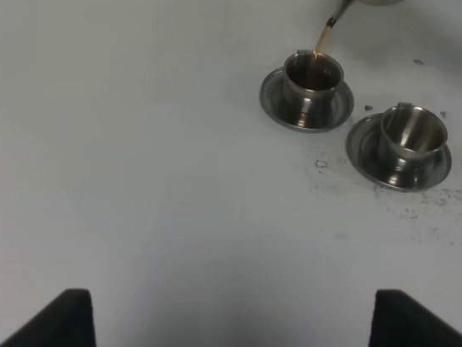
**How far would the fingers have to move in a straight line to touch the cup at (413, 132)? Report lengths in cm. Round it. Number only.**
39

